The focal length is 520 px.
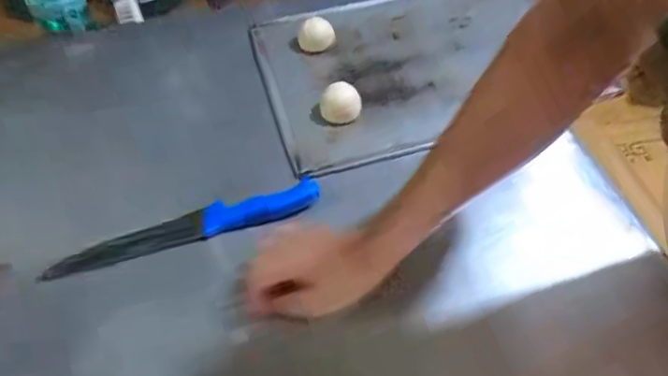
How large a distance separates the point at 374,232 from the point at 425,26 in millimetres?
449

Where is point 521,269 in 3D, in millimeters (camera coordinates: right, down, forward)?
(204, 89, 567)

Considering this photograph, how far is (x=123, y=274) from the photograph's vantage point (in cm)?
55.5

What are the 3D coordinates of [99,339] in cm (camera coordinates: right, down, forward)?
(-24.0, 15.5, 53.3)

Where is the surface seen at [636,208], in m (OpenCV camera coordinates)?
(0.319, 0.021, 0.549)

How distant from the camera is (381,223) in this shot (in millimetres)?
495

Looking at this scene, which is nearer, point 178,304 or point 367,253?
point 367,253

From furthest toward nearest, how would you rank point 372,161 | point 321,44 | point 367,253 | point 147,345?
1. point 321,44
2. point 372,161
3. point 147,345
4. point 367,253

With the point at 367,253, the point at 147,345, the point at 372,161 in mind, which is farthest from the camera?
the point at 372,161

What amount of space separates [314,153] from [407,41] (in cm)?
28.0

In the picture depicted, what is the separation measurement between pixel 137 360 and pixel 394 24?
0.591 meters

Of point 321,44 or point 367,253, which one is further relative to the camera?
point 321,44

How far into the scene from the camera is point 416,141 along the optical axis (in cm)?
65.8

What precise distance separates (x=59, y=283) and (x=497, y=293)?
46.0cm

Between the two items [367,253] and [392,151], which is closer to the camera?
[367,253]

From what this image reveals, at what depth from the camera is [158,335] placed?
21.55 inches

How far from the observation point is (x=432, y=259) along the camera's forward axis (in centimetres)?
55.8

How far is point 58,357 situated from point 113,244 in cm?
12.3

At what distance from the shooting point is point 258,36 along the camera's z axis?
2.620ft

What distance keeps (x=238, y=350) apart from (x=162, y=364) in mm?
95

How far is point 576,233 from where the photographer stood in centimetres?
55.9

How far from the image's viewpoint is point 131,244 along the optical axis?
571 millimetres

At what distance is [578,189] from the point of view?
55.9 cm
